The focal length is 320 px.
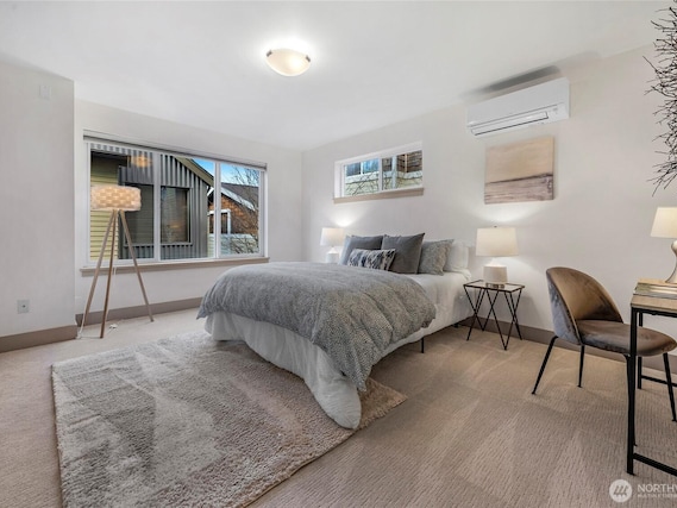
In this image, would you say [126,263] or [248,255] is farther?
[248,255]

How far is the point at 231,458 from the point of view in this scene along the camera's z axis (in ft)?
4.56

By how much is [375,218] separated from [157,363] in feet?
9.77

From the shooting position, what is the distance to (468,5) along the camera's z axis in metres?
1.97

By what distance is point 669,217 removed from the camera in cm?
190

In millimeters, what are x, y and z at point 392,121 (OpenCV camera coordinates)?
(681, -1676, 4017)

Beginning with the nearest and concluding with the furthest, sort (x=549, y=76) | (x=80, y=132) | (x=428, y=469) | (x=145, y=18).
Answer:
1. (x=428, y=469)
2. (x=145, y=18)
3. (x=549, y=76)
4. (x=80, y=132)

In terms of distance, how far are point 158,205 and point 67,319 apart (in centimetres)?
163

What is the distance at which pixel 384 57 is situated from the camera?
2.54 m

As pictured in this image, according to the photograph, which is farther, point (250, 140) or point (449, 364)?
point (250, 140)

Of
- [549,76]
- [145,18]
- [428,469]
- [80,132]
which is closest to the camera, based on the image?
[428,469]

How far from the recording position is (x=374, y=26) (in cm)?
217

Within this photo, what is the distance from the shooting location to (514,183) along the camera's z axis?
9.97 feet

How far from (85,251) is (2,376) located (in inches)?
63.0

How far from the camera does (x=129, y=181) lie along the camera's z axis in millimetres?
3824

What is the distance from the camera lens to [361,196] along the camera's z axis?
4.46m

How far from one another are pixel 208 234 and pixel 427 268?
3076 millimetres

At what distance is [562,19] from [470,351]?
8.16 ft

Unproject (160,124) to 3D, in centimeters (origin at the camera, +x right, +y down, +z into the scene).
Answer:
(-219, -159, 388)

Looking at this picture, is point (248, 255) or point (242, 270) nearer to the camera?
point (242, 270)

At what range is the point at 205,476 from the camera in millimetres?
1293

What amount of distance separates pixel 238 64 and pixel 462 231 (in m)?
2.69

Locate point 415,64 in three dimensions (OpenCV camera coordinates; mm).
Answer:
(646, -1579, 2642)
